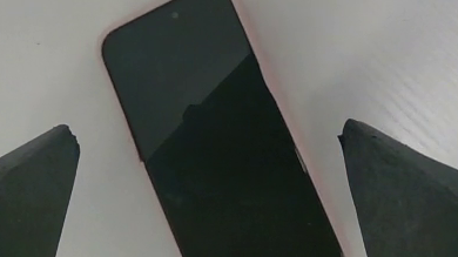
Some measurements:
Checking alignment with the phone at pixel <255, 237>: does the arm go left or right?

Right

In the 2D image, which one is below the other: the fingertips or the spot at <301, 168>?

The spot at <301, 168>

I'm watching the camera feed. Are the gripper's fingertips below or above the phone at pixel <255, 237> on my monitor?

Above

